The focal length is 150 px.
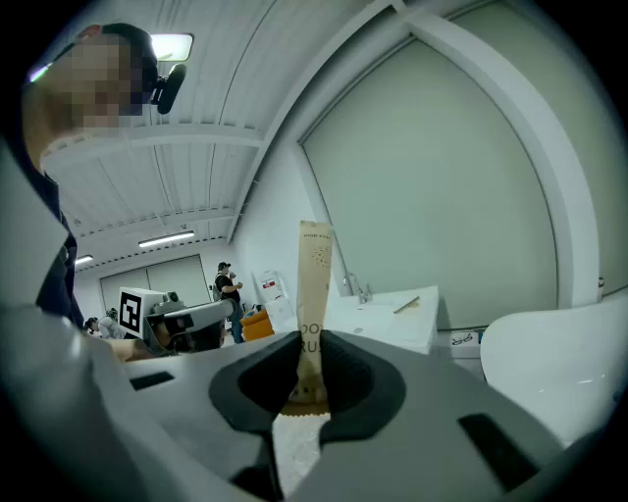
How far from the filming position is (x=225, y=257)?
13.608 feet

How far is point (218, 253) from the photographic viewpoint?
408.3 cm

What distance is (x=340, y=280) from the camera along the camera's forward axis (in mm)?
1318

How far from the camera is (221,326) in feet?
0.729

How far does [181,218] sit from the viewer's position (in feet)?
7.369

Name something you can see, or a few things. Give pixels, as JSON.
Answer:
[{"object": "pack", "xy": [316, 285]}]

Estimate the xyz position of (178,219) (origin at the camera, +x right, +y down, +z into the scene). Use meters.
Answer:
(-2.602, -0.651, 2.215)

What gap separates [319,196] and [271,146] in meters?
1.060

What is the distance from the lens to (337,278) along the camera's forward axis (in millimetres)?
1303

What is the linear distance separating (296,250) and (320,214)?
51.3cm

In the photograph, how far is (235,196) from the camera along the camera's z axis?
101.48 inches

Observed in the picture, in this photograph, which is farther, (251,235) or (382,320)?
(251,235)

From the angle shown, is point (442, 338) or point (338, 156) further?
point (338, 156)

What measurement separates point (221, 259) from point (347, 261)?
416.2cm

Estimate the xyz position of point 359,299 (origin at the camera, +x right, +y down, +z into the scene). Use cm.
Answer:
(33.5, 34.4, 104.7)

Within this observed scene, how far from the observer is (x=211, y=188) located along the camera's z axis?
6.807 feet

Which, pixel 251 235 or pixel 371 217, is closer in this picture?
pixel 371 217

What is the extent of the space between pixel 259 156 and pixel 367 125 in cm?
134.0
